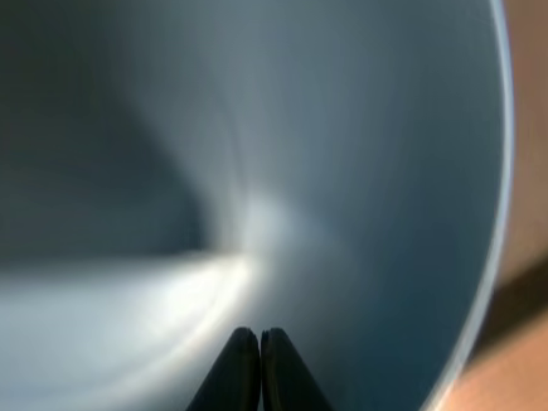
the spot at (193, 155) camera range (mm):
109
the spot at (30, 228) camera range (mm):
102
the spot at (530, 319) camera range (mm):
176
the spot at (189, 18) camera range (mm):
99
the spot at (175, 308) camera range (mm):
118
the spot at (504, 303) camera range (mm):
157
